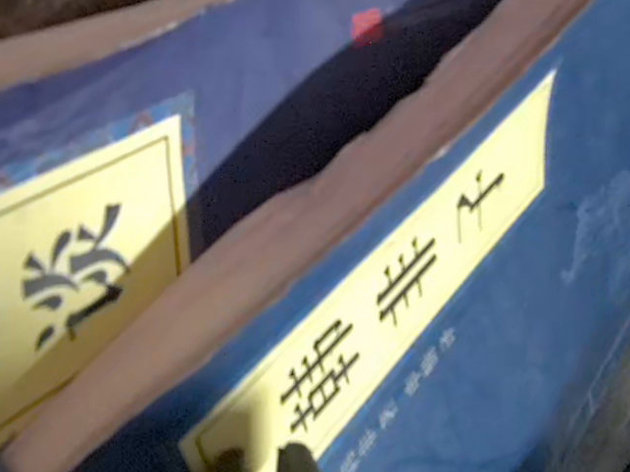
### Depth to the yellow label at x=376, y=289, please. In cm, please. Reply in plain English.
In this image, the depth of the yellow label at x=376, y=289 is roughly 10.5 cm.

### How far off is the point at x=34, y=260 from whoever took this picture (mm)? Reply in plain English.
From where the picture was taken, the point at x=34, y=260 is about 68 mm away.

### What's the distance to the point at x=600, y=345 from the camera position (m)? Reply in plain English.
In this image, the depth of the point at x=600, y=345 is roughly 0.189 m.

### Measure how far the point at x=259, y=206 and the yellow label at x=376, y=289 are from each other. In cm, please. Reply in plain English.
The Euclidean distance from the point at x=259, y=206 to the yellow label at x=376, y=289 measures 2.4 cm.

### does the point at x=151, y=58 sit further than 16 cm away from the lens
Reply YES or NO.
NO.

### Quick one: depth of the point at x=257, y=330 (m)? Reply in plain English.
Along the camera's viewing axis, the point at x=257, y=330 is 0.088 m out.

